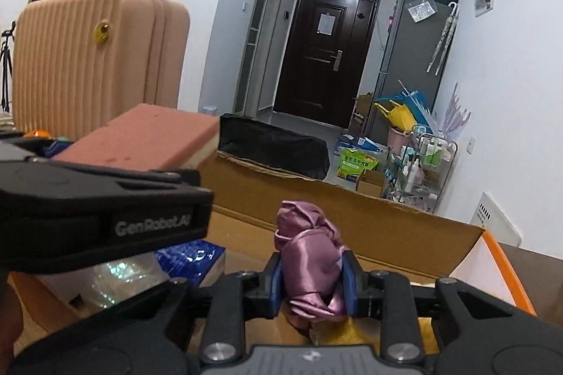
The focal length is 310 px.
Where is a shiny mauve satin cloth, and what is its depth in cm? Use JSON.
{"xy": [308, 242], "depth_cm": 12.2}
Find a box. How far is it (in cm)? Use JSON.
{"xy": [371, 183], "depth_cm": 203.7}
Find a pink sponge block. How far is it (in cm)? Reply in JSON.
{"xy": [147, 138], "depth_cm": 15.9}
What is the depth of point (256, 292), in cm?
9.2
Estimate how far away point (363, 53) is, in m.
4.181
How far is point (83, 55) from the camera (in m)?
0.282
